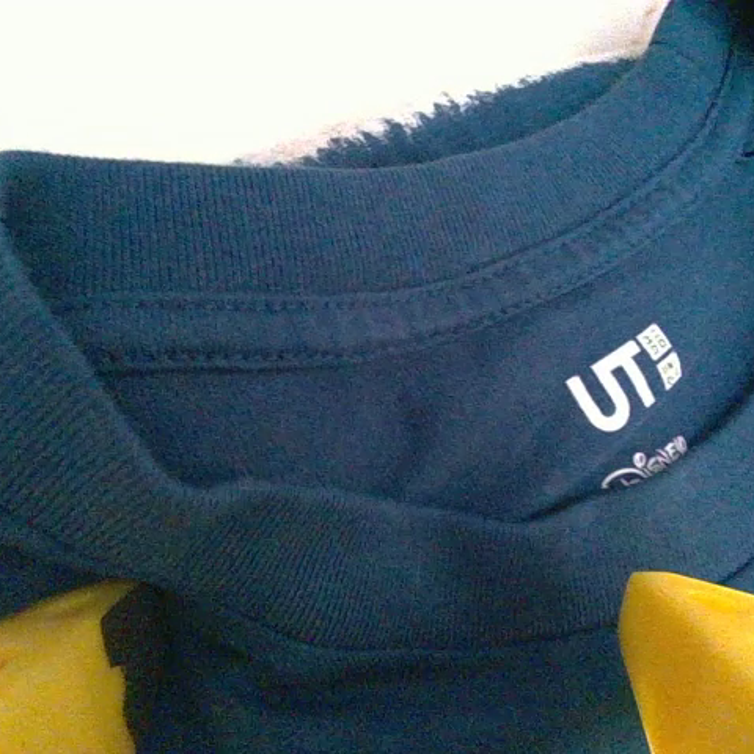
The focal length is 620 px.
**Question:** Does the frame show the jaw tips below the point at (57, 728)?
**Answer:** No.

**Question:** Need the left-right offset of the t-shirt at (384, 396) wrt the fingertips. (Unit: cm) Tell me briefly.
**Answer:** 0.1 cm left.

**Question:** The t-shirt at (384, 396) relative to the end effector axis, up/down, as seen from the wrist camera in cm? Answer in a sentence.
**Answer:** It's 2.7 cm up.

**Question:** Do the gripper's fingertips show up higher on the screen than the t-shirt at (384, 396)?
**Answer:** No.

